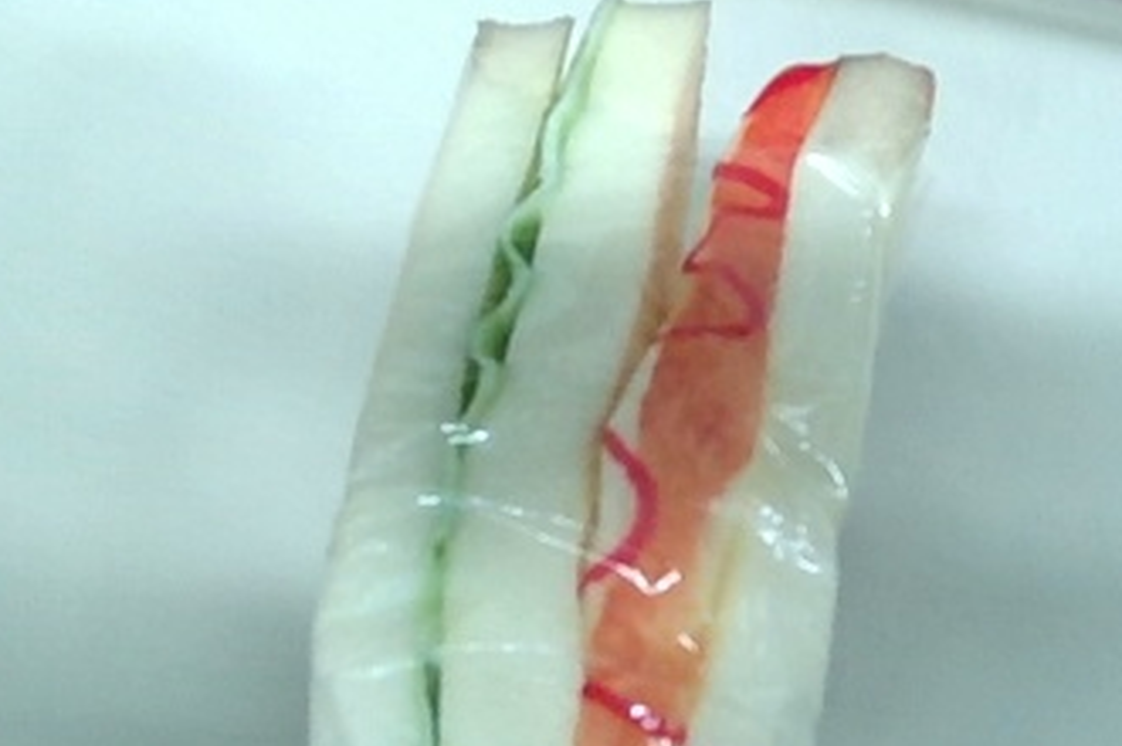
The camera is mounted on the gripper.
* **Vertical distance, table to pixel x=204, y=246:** 0mm.
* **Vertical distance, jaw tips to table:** 108mm.
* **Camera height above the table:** 260mm.
